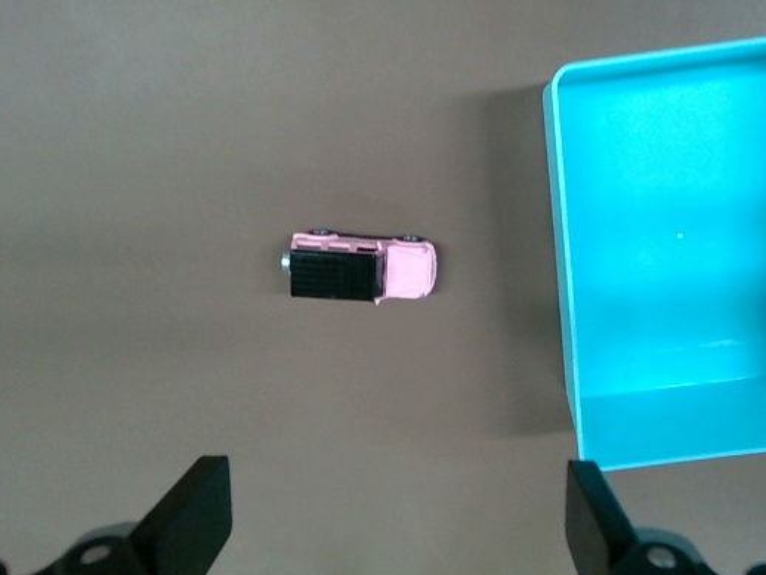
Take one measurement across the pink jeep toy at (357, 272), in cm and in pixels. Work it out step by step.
Real size: about 5.2 cm
Endpoints: (356, 299), (360, 236)
Apparent size = sqrt((360 - 356)^2 + (299 - 236)^2) = 63 px
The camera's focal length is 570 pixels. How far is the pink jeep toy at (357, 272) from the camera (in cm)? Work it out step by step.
Distance = focal length * real size / apparent size = 570 * 5.2 / 63 = 47.0 cm
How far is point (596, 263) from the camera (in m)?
0.507
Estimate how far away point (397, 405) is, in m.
0.547
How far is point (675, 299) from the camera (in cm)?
51.6
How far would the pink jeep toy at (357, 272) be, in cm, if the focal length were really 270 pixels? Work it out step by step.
Distance = focal length * real size / apparent size = 270 * 5.2 / 63 = 22.3 cm
